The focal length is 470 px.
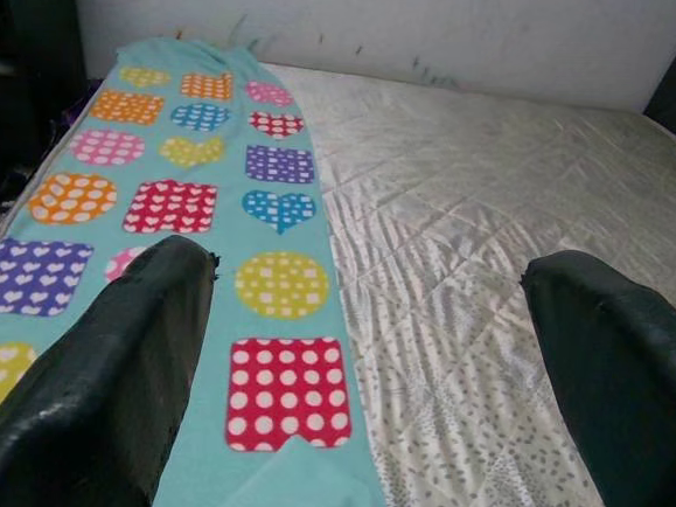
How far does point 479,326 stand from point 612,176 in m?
0.741

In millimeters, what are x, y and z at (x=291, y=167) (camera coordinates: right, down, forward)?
(-88, -163, 901)

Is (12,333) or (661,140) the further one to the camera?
(661,140)

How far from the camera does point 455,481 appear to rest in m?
0.483

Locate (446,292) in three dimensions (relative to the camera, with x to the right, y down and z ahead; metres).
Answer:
(0.160, 0.057, 0.705)

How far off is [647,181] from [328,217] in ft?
2.852

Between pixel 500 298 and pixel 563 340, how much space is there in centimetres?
65.8

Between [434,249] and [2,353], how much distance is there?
1.952 feet

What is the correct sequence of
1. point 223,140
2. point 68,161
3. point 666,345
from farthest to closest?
point 223,140, point 68,161, point 666,345

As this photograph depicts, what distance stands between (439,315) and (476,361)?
0.081 metres

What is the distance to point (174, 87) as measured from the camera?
3.477ft

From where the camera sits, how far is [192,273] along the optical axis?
0.087m

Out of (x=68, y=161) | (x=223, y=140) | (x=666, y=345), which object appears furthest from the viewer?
(x=223, y=140)

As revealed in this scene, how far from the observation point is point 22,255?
1.996ft

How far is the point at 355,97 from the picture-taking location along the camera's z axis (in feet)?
4.091

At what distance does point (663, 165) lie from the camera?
1275mm

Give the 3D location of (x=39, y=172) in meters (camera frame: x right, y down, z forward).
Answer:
(-0.476, -0.129, 0.749)

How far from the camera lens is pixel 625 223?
977mm

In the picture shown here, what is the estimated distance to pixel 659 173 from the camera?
122.7 centimetres

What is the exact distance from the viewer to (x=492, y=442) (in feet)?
1.723

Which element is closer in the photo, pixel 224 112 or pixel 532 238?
pixel 532 238

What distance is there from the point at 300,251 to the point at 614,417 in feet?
2.124

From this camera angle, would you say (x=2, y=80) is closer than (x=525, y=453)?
No
